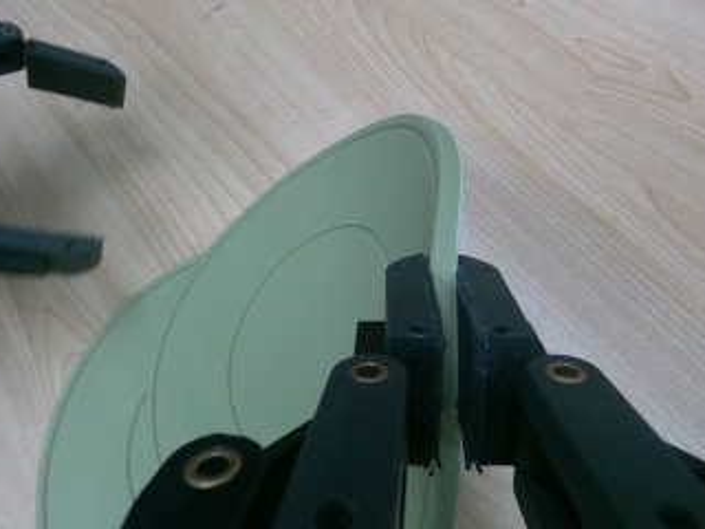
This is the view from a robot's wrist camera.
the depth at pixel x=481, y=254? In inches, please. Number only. 7.8
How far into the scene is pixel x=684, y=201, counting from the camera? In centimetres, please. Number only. 18.3
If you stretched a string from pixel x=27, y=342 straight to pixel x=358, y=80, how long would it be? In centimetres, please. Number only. 20.7
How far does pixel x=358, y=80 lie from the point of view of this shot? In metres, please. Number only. 0.254
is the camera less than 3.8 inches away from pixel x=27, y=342 nope
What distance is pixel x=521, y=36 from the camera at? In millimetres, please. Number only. 239
